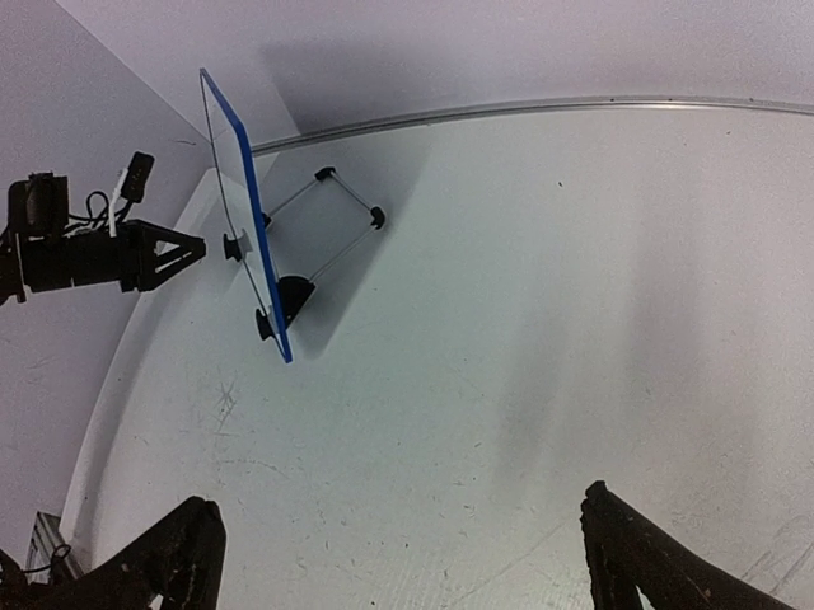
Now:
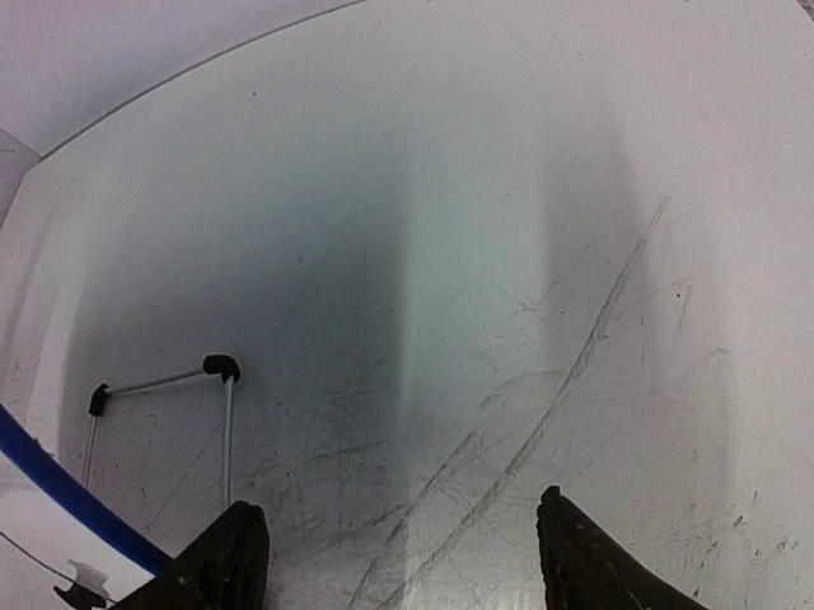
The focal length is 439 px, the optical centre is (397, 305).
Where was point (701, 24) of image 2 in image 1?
out of view
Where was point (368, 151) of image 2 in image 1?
[702, 298]
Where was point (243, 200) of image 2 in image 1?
[575, 310]
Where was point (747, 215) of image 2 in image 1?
out of view
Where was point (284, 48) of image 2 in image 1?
[581, 137]
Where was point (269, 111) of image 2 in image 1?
[584, 212]
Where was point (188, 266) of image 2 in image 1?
[512, 364]
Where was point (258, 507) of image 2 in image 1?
on the gripper
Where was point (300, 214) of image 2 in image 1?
[643, 345]
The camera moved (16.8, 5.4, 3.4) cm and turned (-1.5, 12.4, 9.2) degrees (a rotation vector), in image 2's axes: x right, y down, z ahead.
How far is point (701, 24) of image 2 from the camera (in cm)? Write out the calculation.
In image 1: out of view, so can't triangulate
Estimated depth ≈ 20.8 cm
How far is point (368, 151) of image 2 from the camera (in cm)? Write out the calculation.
In image 1: (702, 298)
Lens distortion: too large to triangulate
Estimated depth ≈ 26.1 cm
